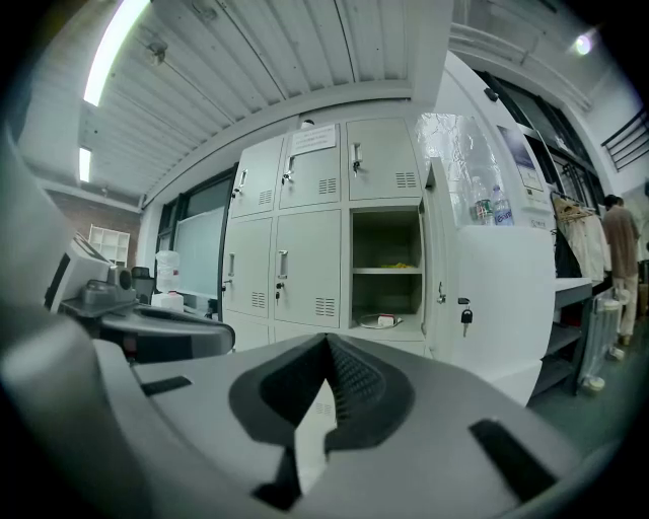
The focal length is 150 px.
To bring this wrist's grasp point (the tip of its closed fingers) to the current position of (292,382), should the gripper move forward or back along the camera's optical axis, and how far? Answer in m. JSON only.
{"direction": "back", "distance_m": 0.041}

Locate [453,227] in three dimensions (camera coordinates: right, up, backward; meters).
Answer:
(0.222, 0.055, -0.221)

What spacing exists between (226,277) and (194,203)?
109.16 inches

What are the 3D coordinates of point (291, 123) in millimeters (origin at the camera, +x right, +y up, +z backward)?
(-375, 1437, -1287)

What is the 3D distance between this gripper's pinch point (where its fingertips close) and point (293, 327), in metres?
0.503

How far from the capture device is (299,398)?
0.069m

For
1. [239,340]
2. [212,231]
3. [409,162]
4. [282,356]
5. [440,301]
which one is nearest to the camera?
[282,356]

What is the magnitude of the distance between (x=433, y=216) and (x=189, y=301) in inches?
128.30

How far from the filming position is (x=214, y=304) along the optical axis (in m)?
1.825

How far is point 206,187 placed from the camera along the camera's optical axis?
84.80 inches

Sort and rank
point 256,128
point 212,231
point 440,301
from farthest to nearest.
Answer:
1. point 212,231
2. point 256,128
3. point 440,301

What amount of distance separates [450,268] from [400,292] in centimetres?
66.5

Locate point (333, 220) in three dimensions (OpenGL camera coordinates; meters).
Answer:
(0.022, 0.138, -0.542)

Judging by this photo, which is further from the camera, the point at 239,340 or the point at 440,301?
the point at 239,340

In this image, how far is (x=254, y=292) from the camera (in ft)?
2.006

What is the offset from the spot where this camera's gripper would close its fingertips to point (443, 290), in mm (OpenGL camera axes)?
(246, -12, -160)

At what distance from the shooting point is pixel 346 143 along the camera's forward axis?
0.560 m

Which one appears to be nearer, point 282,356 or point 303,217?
point 282,356

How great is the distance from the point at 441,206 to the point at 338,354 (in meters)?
0.297

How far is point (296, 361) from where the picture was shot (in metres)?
0.070

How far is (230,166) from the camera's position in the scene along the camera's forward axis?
6.181 ft

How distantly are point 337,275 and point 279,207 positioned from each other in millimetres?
375

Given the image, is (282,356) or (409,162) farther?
(409,162)

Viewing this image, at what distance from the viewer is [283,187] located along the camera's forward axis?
621 mm

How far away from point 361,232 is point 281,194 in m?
0.522

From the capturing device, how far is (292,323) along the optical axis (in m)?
0.550

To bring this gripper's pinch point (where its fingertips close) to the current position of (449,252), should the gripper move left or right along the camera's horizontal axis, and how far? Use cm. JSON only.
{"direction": "right", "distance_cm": 22.1}
